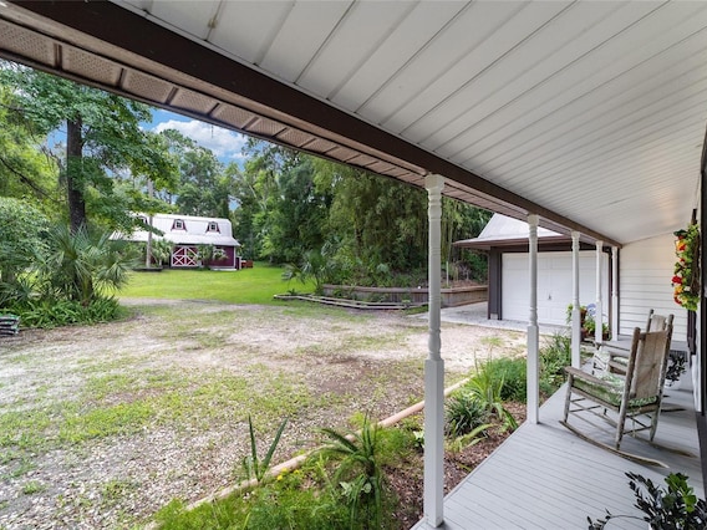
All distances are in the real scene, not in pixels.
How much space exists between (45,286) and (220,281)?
9581 mm

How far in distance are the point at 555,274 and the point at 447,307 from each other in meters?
4.22

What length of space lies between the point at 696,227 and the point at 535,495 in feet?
8.89

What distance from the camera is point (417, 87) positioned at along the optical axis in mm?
1359

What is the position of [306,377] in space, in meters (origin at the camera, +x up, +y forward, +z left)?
(-1.60, 4.85, 0.66)

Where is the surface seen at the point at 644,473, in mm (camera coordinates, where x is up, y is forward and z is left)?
(-1615, 2586, -2256)

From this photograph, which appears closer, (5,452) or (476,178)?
(476,178)

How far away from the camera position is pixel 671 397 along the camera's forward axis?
13.5ft

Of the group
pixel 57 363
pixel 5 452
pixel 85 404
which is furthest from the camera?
pixel 57 363

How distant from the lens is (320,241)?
767 inches

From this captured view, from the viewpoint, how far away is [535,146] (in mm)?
2033

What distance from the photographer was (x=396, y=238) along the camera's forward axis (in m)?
13.9

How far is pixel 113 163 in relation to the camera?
30.5 feet

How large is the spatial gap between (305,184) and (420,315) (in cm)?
1145

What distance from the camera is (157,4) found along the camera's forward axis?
88 cm

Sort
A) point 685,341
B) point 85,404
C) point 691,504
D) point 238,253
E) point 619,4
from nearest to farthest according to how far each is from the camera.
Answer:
point 619,4 → point 691,504 → point 85,404 → point 685,341 → point 238,253

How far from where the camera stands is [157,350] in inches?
239

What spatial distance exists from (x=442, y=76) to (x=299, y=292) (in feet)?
41.0

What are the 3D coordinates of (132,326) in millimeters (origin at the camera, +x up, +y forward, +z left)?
(-1387, 7794, 4976)

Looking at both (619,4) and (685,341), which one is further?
(685,341)

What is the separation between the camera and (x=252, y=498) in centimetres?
238

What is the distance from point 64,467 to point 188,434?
0.92 meters

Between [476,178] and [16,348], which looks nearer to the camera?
[476,178]
